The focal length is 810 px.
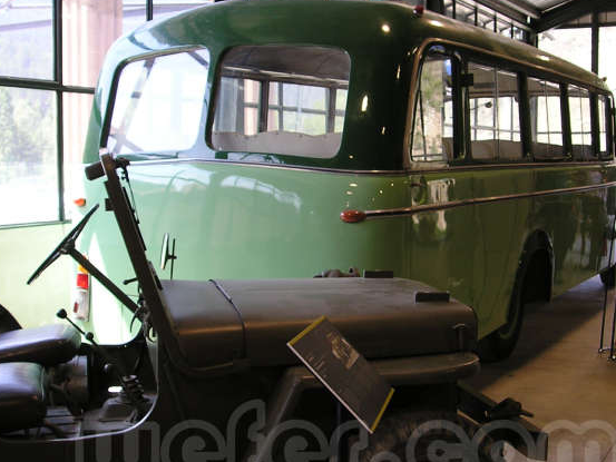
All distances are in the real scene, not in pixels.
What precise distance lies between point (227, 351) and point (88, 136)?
3610mm

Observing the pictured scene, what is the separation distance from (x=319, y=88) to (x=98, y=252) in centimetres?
200

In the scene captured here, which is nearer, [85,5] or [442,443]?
[442,443]

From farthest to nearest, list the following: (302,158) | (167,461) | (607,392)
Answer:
(607,392)
(302,158)
(167,461)

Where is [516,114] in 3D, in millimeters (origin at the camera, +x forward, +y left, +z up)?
(6054, -1585, 890)

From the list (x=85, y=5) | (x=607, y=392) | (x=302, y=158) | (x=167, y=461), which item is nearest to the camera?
(x=167, y=461)

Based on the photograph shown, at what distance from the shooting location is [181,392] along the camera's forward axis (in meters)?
2.81

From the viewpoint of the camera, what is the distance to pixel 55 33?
8107 millimetres

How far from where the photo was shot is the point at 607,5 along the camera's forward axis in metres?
17.8

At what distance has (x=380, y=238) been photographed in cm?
450

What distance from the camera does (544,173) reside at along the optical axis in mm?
6584

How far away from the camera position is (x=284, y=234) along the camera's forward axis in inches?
187

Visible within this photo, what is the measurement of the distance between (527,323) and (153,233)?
434 cm

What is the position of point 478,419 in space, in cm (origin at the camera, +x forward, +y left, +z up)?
(333, -71, -78)

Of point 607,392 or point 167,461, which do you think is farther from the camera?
point 607,392

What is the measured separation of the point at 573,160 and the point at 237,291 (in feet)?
16.6

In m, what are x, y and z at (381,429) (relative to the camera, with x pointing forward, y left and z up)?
(2.94, -0.27, -0.72)

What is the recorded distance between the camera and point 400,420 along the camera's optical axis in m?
2.96

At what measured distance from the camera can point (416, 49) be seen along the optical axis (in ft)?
15.5

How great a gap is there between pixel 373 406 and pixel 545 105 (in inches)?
190

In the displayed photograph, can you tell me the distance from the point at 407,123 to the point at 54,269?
4962mm

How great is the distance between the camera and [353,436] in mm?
2918

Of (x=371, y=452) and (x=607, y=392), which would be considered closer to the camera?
(x=371, y=452)
